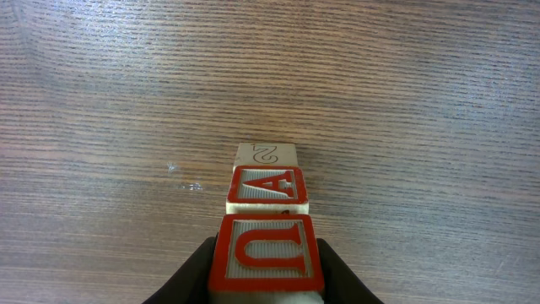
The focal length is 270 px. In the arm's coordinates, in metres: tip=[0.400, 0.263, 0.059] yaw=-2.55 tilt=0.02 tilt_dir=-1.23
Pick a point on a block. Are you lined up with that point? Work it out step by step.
Block: pixel (267, 190)
Spot straight below the gripper: (267, 165)
Offset right in the image: about -0.001 m
Offset up in the image: about 0.015 m (measured parallel to the ground, though from here the point appears below the landing spot)
Image right, in the arm's axes = (cos(yaw), sin(yaw)) = (cos(-2.55), sin(-2.55)) = (-0.830, -0.558)
Image up, in the arm's axes = (-sin(yaw), cos(yaw)) = (0.558, -0.830)
Move = offset right * image right + offset up * image up = -0.001 * (-0.830, -0.558) + 0.015 * (0.558, -0.830) = (0.009, -0.012) m
New position = tip + move = (0.400, 0.263) + (0.009, -0.012) = (0.409, 0.251) m
Distance to move = sqrt(0.009^2 + (-0.012)^2) = 0.015 m
Lined up (within 0.02 m)? 0.015 < 0.02, so yes
